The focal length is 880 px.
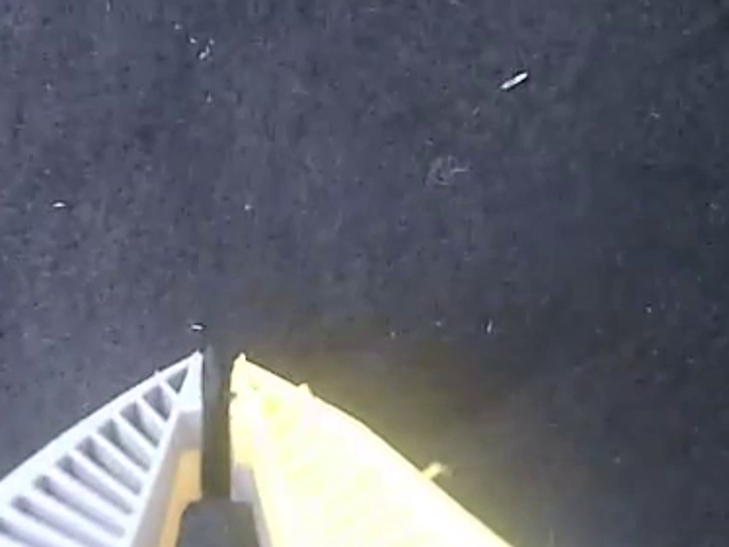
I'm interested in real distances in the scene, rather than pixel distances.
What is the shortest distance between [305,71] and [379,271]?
0.111 ft

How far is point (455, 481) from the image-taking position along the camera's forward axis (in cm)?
13.6

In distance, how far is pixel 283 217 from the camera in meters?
0.14

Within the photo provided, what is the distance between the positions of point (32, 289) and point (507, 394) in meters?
0.07

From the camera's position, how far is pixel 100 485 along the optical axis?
9.8 cm

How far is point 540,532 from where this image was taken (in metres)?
0.14

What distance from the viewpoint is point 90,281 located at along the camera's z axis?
13.7cm

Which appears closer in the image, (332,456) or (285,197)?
(332,456)

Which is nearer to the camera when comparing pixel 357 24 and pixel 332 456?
pixel 332 456

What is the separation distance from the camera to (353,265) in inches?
5.42

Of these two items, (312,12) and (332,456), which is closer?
(332,456)

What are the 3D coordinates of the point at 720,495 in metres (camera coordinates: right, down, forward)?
(0.052, 0.032, 0.135)

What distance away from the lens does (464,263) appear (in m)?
0.14

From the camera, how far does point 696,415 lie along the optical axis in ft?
0.45

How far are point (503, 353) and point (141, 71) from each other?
72 millimetres

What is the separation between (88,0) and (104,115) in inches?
0.75

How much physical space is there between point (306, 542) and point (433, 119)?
73 mm

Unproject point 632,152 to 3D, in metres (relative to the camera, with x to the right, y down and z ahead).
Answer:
(0.041, -0.019, 0.139)

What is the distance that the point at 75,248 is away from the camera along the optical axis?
13.7 cm

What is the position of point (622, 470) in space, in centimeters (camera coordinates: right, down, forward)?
(3.8, 2.9, 13.6)

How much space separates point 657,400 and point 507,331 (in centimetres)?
2.4
